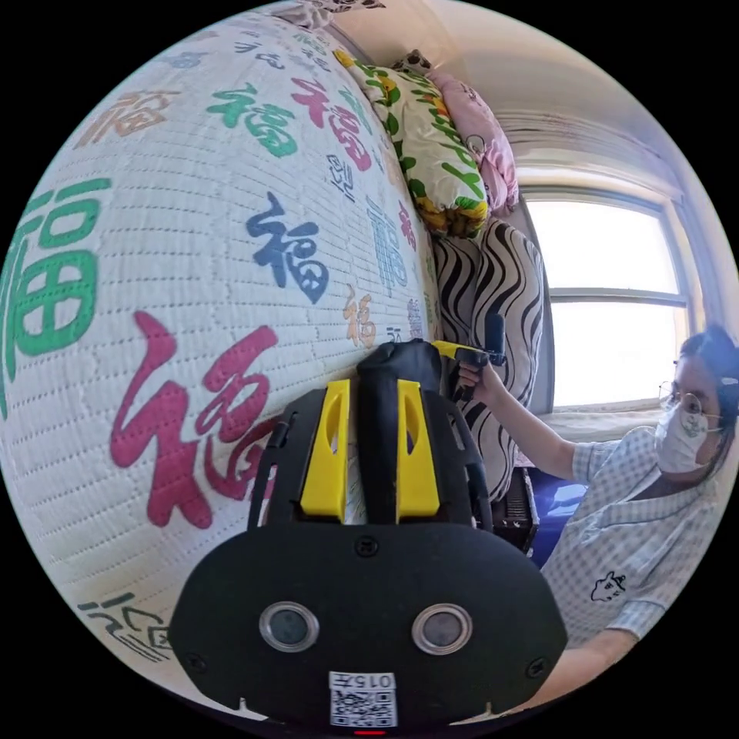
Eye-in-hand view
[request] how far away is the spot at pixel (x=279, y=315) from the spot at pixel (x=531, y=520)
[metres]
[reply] 0.91 m
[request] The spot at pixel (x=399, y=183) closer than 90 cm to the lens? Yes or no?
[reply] yes
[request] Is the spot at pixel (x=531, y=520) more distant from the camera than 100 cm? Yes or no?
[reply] no
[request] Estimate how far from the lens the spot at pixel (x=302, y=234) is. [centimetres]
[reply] 15 cm
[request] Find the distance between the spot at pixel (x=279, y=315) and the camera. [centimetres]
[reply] 14 cm
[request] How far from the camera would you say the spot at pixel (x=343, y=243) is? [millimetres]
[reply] 209 mm
